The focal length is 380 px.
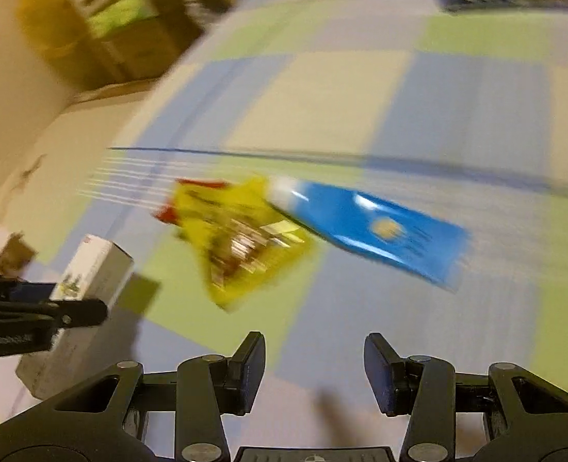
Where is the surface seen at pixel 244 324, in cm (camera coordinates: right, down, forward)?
(-2.6, 6.0, 24.7)

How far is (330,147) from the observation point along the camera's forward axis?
1.050 ft

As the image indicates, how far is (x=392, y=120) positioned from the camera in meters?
0.315

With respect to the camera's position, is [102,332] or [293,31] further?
[293,31]

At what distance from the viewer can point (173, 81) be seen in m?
0.512

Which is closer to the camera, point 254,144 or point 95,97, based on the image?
point 254,144

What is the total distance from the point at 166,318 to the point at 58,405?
21.2 cm

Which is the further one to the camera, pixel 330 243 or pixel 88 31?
pixel 88 31

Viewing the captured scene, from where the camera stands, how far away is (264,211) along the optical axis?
0.282 m

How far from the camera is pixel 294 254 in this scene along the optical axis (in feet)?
0.865

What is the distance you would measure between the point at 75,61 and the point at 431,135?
1.595 m

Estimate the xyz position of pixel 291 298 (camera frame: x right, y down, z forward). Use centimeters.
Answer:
(0.4, 4.4, 24.7)

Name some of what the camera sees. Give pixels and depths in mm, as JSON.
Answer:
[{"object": "yellow packet", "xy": [246, 239], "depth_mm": 271}, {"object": "blue tube", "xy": [377, 232], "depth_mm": 247}]

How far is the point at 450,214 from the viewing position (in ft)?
0.800

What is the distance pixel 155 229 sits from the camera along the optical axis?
13.22 inches

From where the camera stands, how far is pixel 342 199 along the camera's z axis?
10.31 inches

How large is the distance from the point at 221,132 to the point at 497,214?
27.5 cm

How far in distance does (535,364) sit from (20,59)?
1.862 m
